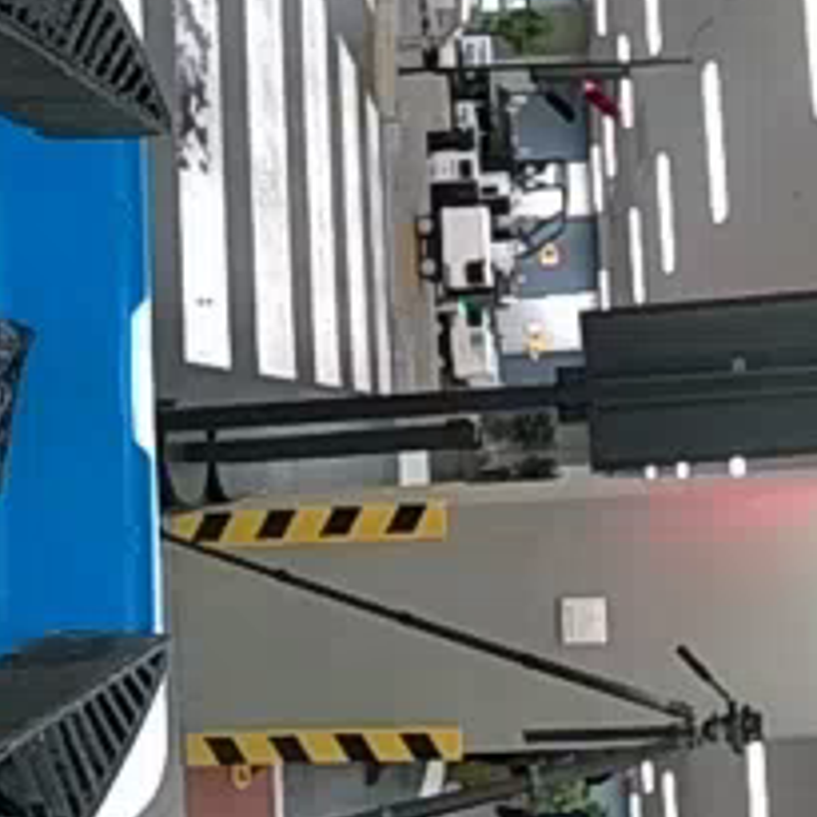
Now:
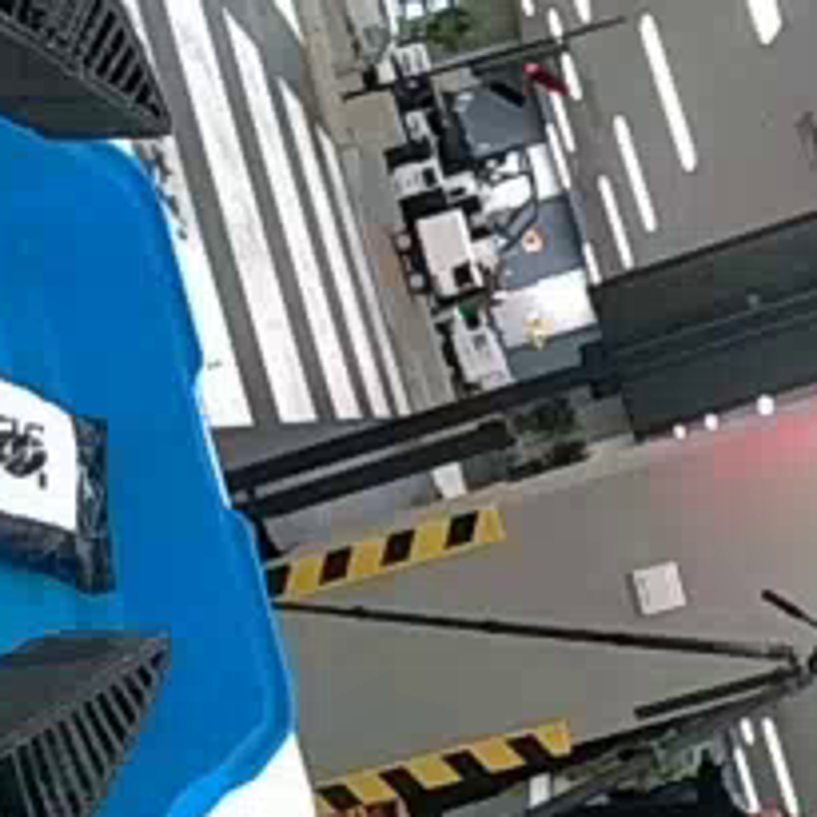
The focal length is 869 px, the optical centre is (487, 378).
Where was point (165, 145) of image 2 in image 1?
[208, 76]
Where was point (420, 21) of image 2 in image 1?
[493, 15]
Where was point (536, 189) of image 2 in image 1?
[567, 205]
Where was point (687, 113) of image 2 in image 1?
[728, 166]
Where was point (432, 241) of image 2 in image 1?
[453, 231]
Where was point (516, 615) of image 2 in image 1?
[439, 614]
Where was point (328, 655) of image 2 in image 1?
[247, 610]
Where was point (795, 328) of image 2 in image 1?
[770, 400]
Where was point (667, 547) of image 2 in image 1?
[602, 583]
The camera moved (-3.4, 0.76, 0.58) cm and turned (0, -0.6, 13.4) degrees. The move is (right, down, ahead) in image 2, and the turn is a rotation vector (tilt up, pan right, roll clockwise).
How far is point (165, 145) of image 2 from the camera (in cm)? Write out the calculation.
Match in image 1: (208, 76)
Lens distortion: small
Corrected for the turn = (208, 76) rotated by (0, 0.6, -13.4) degrees = (156, 149)
Shift in x = 156 - 165 = -9 px, too small to triangulate
Depth ≈ 297.4 cm
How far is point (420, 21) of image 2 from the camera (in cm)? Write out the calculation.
Match in image 1: (493, 15)
Lens distortion: small
Corrected for the turn = (493, 15) rotated by (0, 0.6, -13.4) degrees = (418, 23)
Shift in x = 418 - 420 = -2 px, too small to triangulate
Depth ≈ 904.0 cm
